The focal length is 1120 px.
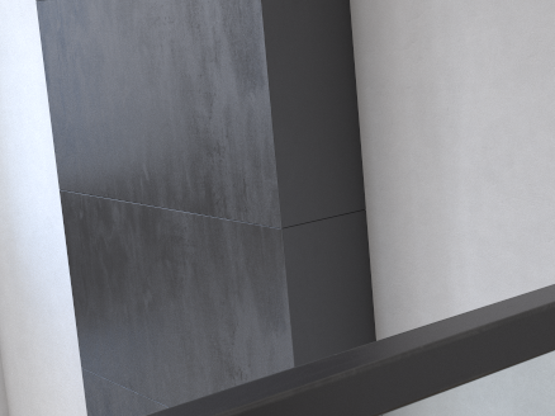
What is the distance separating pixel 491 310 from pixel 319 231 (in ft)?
7.29

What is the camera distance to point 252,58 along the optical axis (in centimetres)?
322

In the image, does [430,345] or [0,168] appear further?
[0,168]

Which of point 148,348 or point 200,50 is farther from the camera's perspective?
point 148,348

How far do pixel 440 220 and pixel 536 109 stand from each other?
1.62ft

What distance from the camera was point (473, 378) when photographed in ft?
3.46

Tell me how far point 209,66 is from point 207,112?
0.48 ft

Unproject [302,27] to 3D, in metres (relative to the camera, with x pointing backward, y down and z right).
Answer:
(-3.23, -0.52, 0.07)

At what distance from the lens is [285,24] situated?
319 cm

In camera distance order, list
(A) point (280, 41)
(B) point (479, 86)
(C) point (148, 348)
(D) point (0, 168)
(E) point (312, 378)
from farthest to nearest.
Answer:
1. (D) point (0, 168)
2. (C) point (148, 348)
3. (A) point (280, 41)
4. (B) point (479, 86)
5. (E) point (312, 378)

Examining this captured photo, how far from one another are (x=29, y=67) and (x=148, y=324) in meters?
1.78

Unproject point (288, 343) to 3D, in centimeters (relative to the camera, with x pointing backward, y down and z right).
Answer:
(-332, 40, 3)

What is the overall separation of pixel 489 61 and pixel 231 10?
0.80 metres

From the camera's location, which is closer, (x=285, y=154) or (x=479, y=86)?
(x=479, y=86)

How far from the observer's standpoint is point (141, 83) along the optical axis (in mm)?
3772

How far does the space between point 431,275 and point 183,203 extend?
0.90m

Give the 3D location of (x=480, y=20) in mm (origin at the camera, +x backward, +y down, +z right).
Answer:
(-2908, -486, 530)

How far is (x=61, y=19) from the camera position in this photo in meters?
4.18

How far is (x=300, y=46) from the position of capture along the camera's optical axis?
127 inches

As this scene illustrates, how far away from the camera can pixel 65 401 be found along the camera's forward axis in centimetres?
562

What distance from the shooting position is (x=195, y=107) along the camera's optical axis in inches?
138

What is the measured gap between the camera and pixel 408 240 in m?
3.29

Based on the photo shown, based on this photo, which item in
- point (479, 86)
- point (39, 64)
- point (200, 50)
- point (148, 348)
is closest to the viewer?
point (479, 86)
